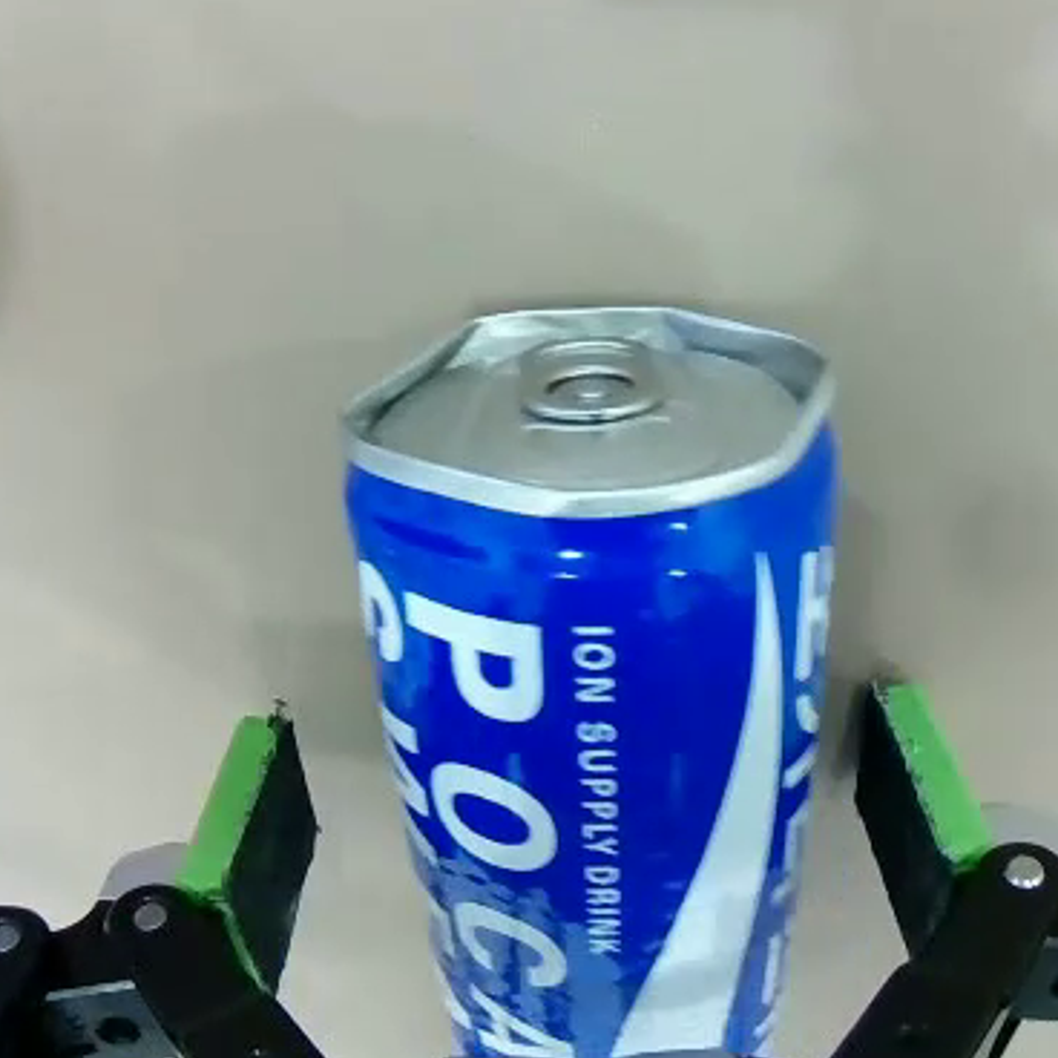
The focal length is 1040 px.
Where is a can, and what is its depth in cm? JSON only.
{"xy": [590, 493], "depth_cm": 8.7}
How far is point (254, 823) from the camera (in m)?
0.111
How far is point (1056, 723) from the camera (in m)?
0.146
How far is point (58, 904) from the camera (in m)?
0.205
